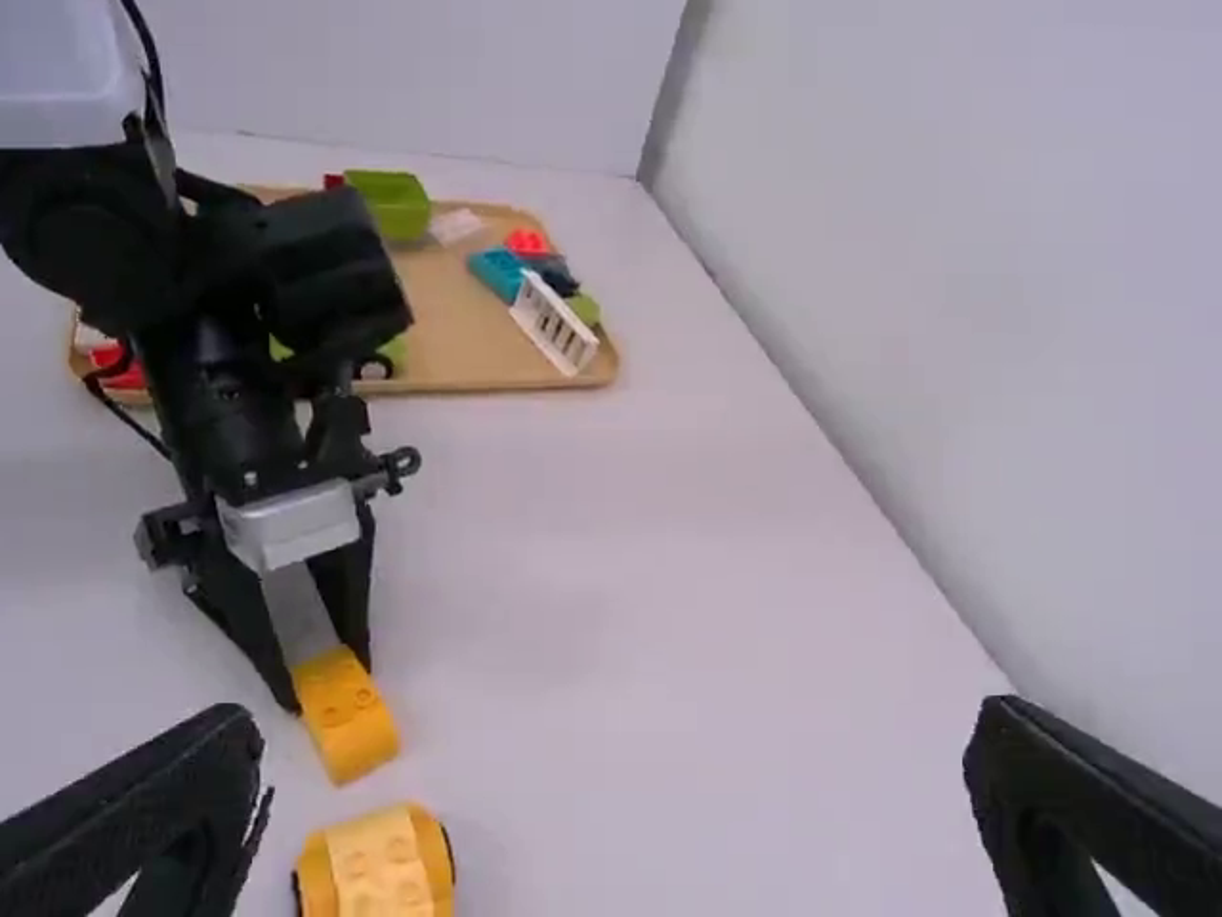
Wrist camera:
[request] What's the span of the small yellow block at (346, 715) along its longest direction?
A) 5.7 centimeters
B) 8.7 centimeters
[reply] A
